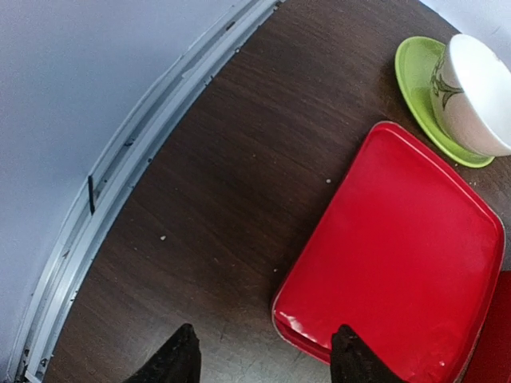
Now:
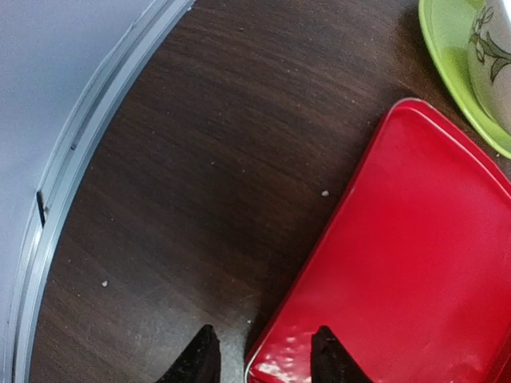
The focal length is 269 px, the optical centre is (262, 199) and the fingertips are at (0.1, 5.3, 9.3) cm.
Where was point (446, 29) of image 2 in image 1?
[417, 74]
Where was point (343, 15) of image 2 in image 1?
[342, 64]
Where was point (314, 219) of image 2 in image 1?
[321, 198]
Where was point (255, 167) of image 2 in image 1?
[282, 160]
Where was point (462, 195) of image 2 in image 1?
[428, 191]
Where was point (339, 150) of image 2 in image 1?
[338, 154]
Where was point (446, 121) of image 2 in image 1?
[413, 138]
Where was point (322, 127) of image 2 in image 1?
[326, 138]
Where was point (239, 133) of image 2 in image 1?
[272, 138]
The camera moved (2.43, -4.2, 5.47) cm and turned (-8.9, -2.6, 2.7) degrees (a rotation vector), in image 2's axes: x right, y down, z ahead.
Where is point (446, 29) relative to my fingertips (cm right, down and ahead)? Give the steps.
Same point in image 1: (417, 74)
Lens distortion: too large to triangulate
Depth ≈ 13.0 cm
Right of the camera ≈ 12.8 cm
Down from the camera ≈ -11.8 cm
From the fingertips = (right, down, depth) - fingertips = (12.8, -11.8, 13.0) - (0.1, 5.3, 9.3) = (12.7, -17.1, 3.7) cm
If I closed now, would that point be between the fingertips? no
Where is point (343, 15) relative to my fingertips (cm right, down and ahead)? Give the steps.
Same point in image 1: (342, 64)
Lens distortion: too large to triangulate
Depth ≈ 13.6 cm
Right of the camera ≈ 5.1 cm
Down from the camera ≈ -11.5 cm
From the fingertips = (right, down, depth) - fingertips = (5.1, -11.5, 13.6) - (0.1, 5.3, 9.3) = (5.0, -16.8, 4.3) cm
If I closed now, would that point be between the fingertips? no
